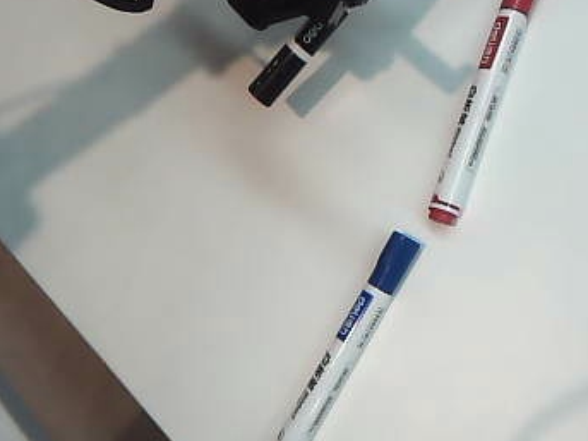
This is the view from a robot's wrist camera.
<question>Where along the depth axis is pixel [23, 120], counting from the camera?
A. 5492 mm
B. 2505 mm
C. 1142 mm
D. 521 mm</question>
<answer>D. 521 mm</answer>
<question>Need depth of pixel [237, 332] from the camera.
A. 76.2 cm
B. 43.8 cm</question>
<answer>B. 43.8 cm</answer>
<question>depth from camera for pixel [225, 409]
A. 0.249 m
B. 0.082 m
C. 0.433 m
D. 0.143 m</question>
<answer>C. 0.433 m</answer>
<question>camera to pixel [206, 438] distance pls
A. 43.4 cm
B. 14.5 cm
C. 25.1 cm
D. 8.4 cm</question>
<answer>A. 43.4 cm</answer>
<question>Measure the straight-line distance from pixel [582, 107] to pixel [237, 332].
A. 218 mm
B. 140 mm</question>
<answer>A. 218 mm</answer>
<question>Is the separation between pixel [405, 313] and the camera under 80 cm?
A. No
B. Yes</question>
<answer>B. Yes</answer>
